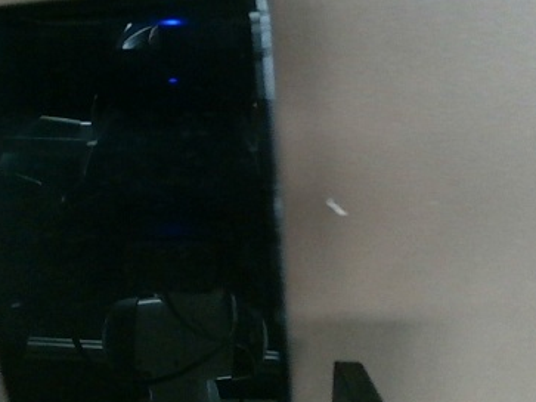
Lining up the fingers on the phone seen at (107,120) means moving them 11mm left and 74mm up.
